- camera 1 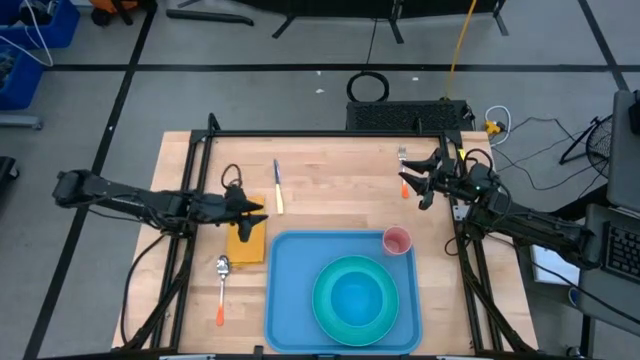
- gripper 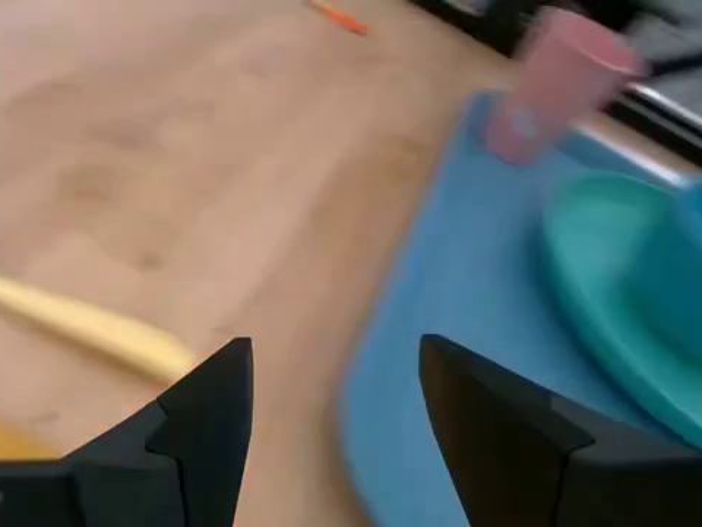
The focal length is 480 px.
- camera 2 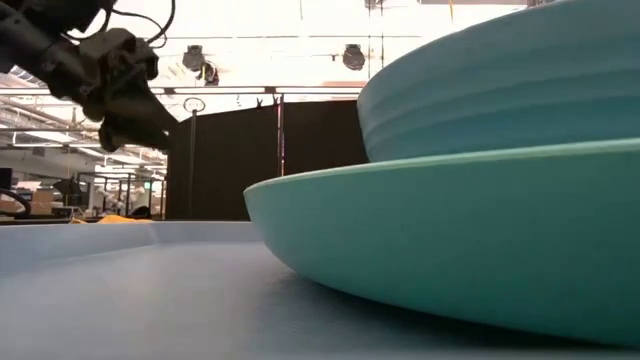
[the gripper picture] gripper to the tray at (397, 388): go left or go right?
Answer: right
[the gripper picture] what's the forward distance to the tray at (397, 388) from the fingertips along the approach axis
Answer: approximately 4.6 in
